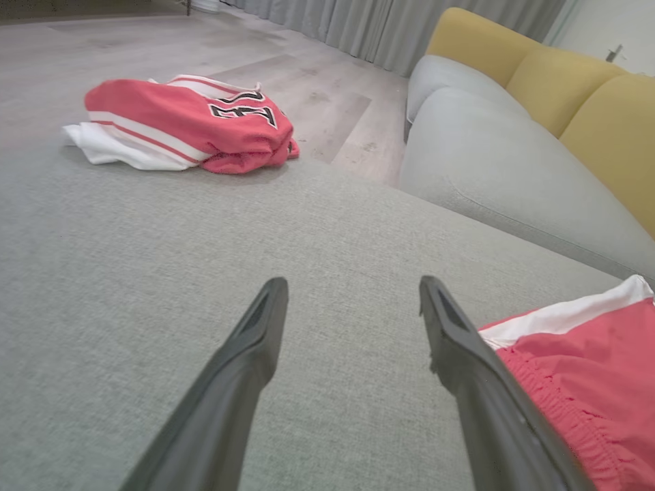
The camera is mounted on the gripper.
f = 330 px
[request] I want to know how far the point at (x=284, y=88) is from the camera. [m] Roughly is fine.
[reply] I'd say 1.87 metres.
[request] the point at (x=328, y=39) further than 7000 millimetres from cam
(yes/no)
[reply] No
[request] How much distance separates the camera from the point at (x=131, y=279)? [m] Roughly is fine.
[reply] Depth: 0.21 metres.
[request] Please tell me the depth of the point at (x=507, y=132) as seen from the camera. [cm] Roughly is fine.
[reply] The point at (x=507, y=132) sits about 94 centimetres away.
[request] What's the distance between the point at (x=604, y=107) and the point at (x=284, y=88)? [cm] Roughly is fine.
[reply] About 149 centimetres apart.
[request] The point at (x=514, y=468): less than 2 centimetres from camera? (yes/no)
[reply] No
